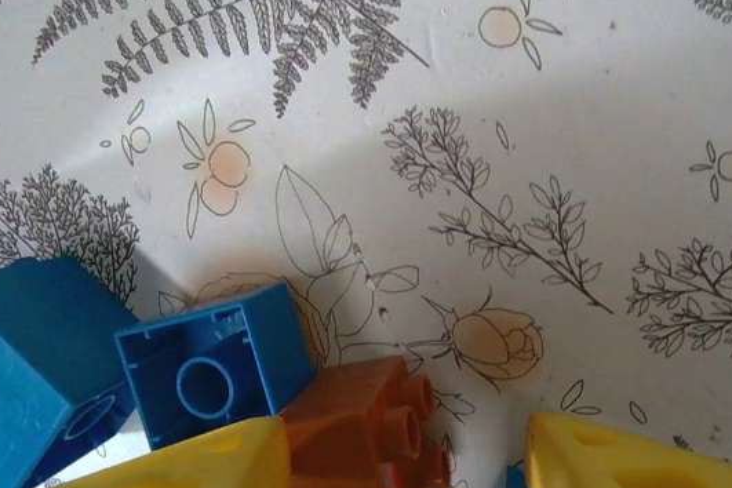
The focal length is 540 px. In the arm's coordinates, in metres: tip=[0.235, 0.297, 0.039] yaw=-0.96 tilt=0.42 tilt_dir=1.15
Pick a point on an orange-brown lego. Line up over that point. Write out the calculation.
Orange-brown lego: pixel (363, 459)
Going straight down, the gripper lands at: (408, 439)
Gap right in the picture ≈ -0.007 m
Gap up in the picture ≈ -0.001 m
Picture right, in the arm's axes = (cos(yaw), sin(yaw)) = (cos(-0.96), sin(-0.96)) = (0.574, -0.819)
Picture up, in the arm's axes = (-sin(yaw), cos(yaw)) = (0.819, 0.574)
Move = gap right × picture right + gap up × picture up = -0.007 × (0.574, -0.819) + (-0.001) × (0.819, 0.574) = (-0.005, 0.005) m
Target = tip + move = (0.235, 0.297) + (-0.005, 0.005) = (0.230, 0.302) m
Distance to move = √((-0.005)² + 0.005²) = 0.007 m
Already lined up (within 0.02 m)? 0.007 < 0.02, so yes
